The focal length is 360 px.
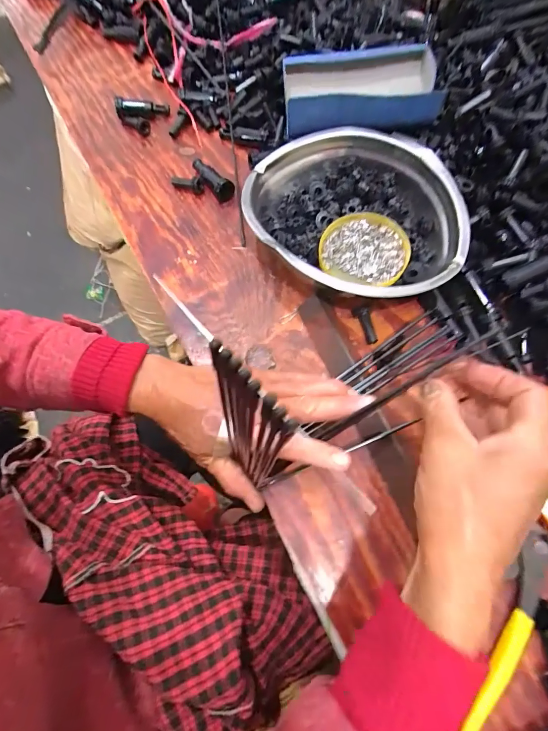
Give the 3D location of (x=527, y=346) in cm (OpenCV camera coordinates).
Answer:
(23.9, -1.8, 33.7)

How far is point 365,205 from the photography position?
1.218ft

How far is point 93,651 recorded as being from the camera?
345 mm

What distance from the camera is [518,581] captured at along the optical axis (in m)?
0.266

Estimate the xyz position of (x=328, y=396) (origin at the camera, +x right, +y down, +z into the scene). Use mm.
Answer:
(43, 25, 282)

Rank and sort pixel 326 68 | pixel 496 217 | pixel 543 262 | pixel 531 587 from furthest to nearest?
pixel 326 68, pixel 496 217, pixel 543 262, pixel 531 587

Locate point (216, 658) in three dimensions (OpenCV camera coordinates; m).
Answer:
(-0.054, 0.277, 0.339)

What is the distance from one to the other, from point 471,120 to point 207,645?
595 millimetres

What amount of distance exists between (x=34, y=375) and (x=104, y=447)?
0.213 meters

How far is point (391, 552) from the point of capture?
28.0cm

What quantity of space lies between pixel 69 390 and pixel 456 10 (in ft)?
2.325

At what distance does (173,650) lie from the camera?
340mm

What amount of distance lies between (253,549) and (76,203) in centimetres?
91.0

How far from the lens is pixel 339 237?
0.355 meters

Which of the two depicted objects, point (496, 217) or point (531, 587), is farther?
point (496, 217)

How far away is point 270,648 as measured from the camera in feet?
1.255

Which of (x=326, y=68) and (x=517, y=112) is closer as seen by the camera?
(x=517, y=112)

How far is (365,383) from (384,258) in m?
0.124

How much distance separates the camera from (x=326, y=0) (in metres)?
0.544

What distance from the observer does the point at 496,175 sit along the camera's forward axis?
37.4 centimetres

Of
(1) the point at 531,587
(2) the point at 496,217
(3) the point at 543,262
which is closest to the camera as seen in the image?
(1) the point at 531,587

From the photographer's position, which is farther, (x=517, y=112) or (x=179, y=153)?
(x=179, y=153)

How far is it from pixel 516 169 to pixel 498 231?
68 mm
